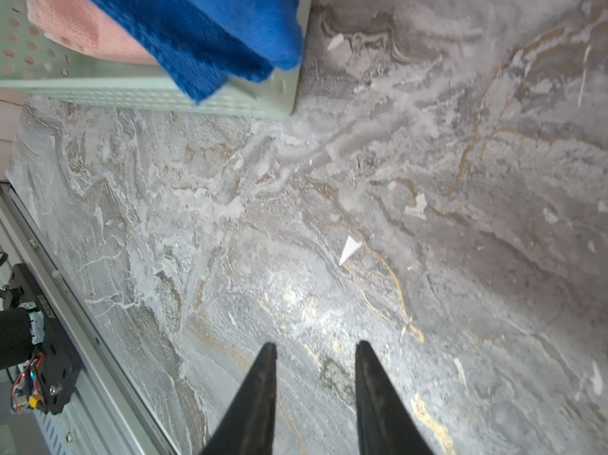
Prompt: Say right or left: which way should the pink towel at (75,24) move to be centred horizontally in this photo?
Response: right

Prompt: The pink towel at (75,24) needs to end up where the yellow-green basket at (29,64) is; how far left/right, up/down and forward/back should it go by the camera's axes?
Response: left by 7.5 cm; down by 2.3 cm; forward by 3.1 cm

